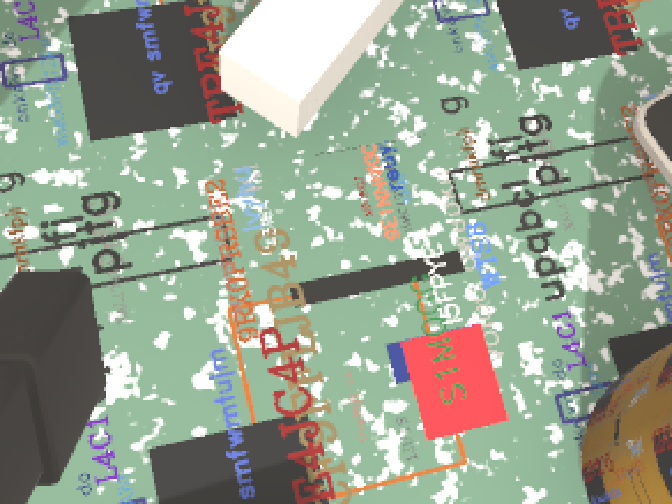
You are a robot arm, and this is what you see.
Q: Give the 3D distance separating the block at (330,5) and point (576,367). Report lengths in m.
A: 0.148 m
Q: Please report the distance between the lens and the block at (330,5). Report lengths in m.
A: 0.348 m
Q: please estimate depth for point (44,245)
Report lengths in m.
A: 0.340 m
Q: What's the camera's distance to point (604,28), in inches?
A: 15.2 in
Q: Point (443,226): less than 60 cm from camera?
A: yes
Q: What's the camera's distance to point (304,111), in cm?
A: 34.8 cm
